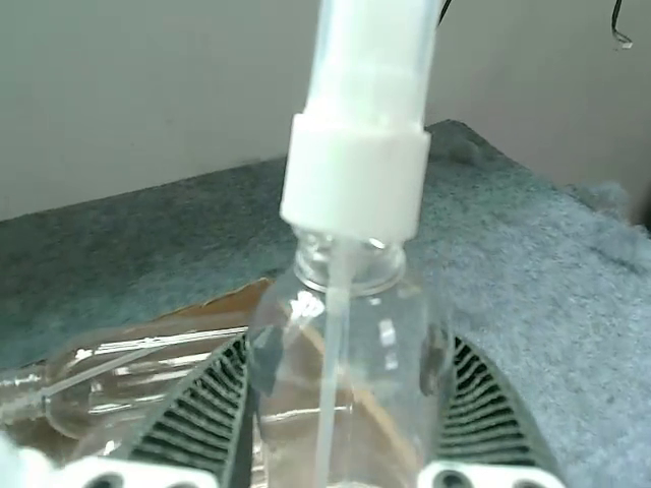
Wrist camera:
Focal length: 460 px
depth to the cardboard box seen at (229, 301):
208 mm.
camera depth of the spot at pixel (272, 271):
287 mm.
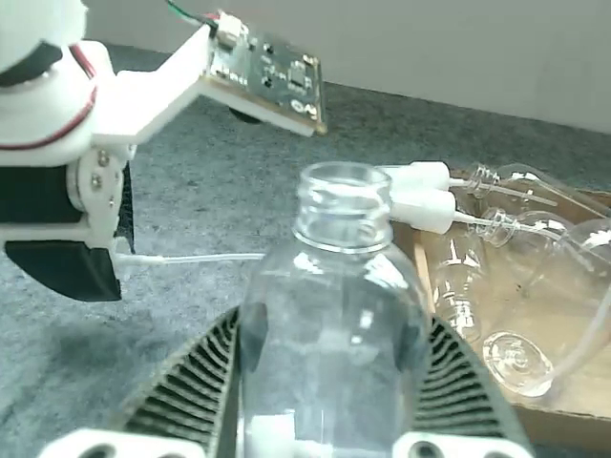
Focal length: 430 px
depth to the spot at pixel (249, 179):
315 mm.
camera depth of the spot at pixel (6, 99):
102 mm.
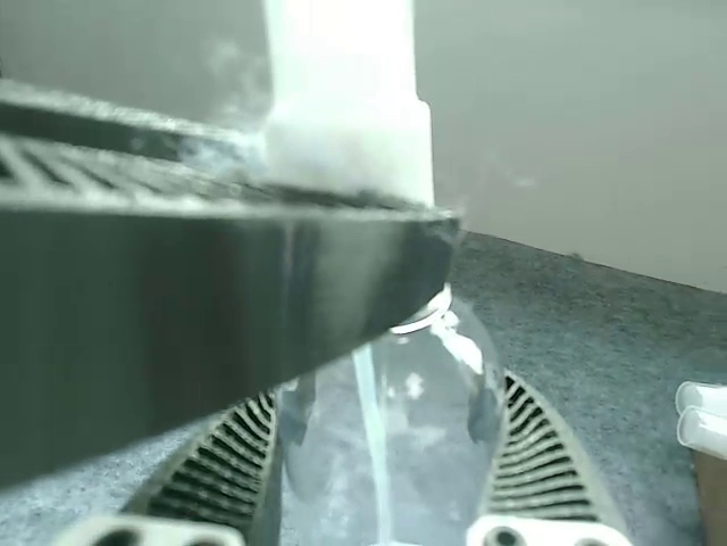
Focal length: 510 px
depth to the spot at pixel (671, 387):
324 mm.
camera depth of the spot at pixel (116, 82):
560 mm.
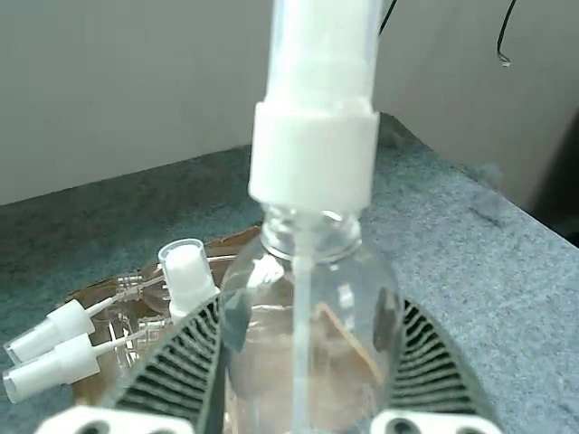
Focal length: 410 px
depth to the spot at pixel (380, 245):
376 mm.
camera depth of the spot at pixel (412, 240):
384 mm.
